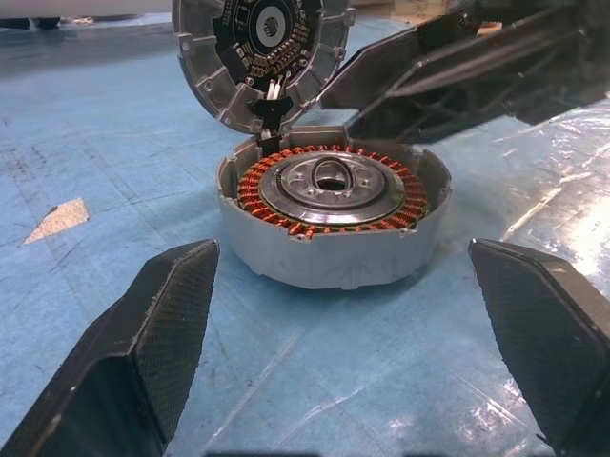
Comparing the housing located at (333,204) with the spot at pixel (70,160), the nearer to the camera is the housing located at (333,204).
